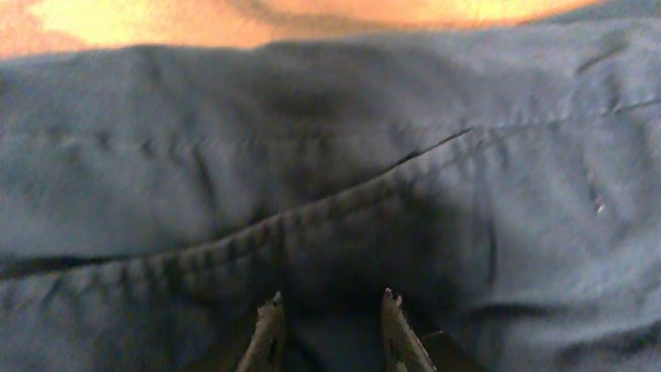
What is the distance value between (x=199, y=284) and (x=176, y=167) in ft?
0.130

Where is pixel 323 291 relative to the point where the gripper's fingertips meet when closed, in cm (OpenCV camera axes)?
(-0.2, -0.1, 0.9)

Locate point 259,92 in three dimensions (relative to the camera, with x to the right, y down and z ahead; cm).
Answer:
(-2.6, -3.3, 11.8)

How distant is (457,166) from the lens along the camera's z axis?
11.4 centimetres

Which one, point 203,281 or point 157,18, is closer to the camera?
point 203,281

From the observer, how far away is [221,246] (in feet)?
0.349

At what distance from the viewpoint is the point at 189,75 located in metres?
0.120

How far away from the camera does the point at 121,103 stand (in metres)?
0.117

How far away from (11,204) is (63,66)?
0.168ft

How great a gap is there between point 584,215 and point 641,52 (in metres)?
0.068

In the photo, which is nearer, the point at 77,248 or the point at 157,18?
the point at 77,248

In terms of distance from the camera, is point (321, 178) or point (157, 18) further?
point (157, 18)

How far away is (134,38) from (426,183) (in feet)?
0.414

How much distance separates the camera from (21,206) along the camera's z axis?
0.353 ft

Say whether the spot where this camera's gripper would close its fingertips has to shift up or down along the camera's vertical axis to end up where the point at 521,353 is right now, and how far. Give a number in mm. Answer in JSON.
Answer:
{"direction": "down", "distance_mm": 17}

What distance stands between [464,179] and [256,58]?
0.278 feet

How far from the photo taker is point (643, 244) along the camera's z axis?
4.24 inches

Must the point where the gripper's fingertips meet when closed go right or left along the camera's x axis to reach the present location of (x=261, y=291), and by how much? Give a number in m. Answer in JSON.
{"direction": "left", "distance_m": 0.021}

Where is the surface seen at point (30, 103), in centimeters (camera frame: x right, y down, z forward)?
(-10.6, -2.9, 11.7)

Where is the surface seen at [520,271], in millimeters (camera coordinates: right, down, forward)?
(59, 27, 106)

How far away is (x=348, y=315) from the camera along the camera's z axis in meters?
0.104

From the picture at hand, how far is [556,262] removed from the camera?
10.6 centimetres

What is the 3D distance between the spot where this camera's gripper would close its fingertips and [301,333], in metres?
0.015

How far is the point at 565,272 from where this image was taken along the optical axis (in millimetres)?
106

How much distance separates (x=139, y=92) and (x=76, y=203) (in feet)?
0.140
